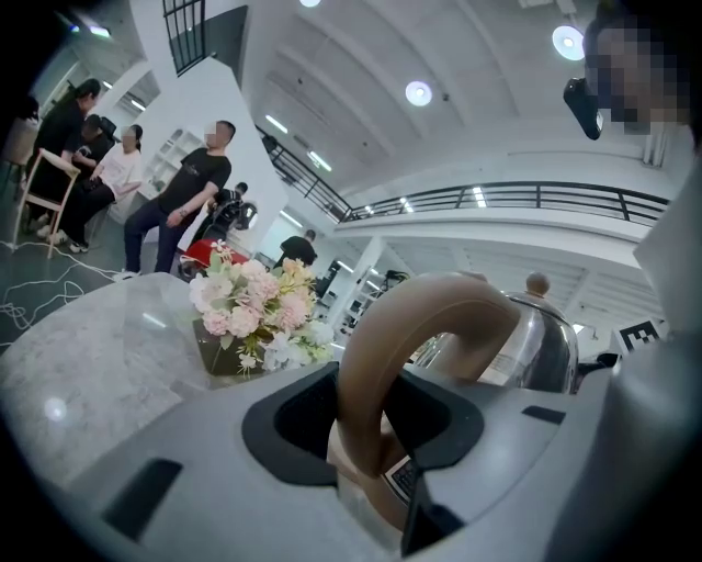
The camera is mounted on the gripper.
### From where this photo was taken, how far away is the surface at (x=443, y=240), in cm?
About 228.4 cm from the camera.

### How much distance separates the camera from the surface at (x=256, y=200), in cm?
I'd say 272.8 cm.

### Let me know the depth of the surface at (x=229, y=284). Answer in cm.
Roughly 19.0 cm.

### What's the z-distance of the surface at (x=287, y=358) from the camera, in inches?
About 8.5 in from the camera.

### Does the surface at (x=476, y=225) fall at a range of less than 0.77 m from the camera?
no

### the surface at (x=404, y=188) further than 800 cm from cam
no

